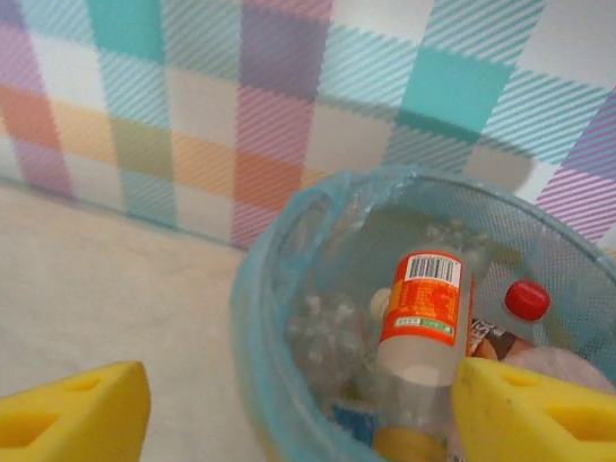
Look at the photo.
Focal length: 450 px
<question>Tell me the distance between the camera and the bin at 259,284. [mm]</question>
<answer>265 millimeters</answer>
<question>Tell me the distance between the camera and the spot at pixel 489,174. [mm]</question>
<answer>489 millimeters</answer>
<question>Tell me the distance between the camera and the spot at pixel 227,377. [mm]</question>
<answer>518 millimeters</answer>
